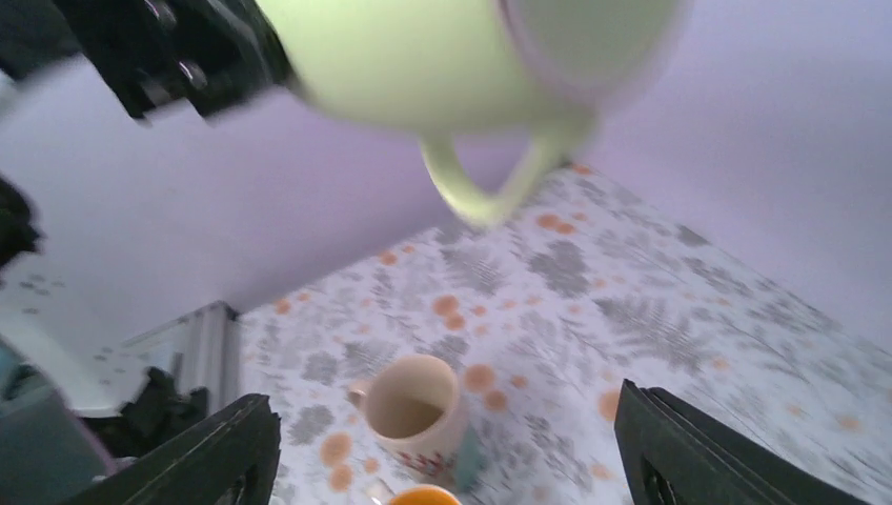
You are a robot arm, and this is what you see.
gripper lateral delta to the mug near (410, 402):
left: 4.8 centimeters
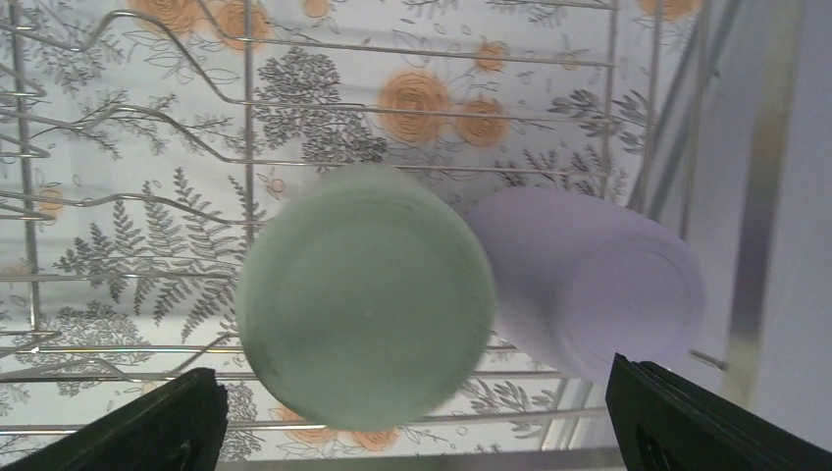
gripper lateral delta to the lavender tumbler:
right: 5.1 centimeters
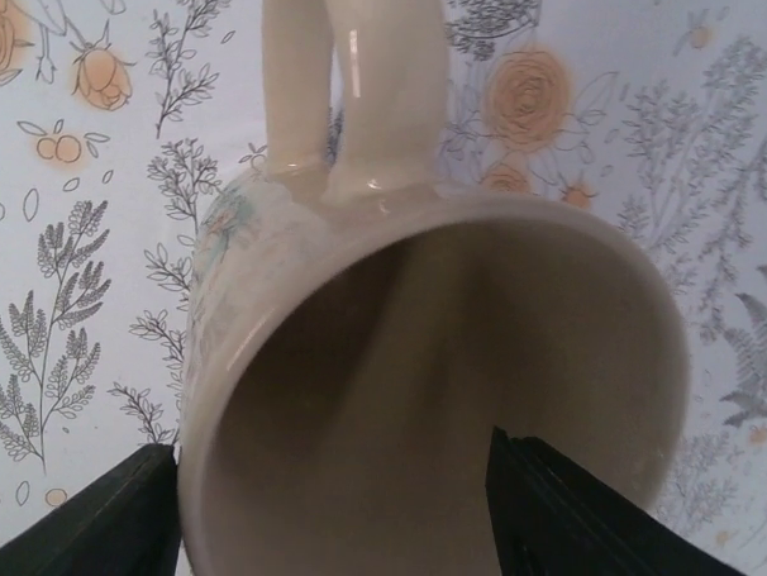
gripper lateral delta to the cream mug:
right: 0.2 centimeters
